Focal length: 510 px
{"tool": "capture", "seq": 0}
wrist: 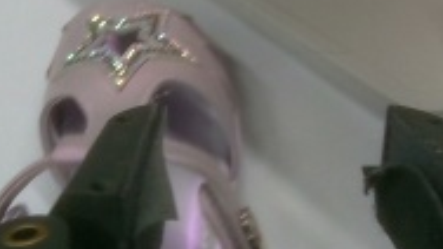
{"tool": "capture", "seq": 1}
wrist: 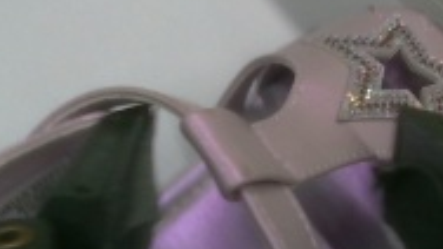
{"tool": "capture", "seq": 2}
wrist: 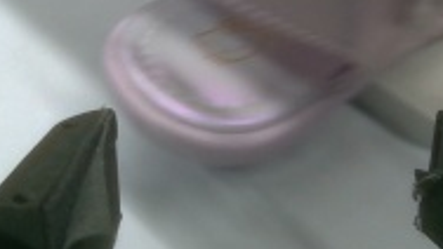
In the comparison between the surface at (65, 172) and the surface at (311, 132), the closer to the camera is the surface at (65, 172).
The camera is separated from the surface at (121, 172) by 0.14 m.
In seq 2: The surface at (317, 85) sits 0.13 m from the camera.
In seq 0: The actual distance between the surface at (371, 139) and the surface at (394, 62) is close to 0.04 m.
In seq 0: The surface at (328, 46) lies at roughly 0.22 m from the camera.
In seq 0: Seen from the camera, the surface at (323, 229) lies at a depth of 0.18 m.
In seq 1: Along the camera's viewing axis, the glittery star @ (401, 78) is 0.12 m out.
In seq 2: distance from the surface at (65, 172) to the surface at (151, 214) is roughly 0.07 m
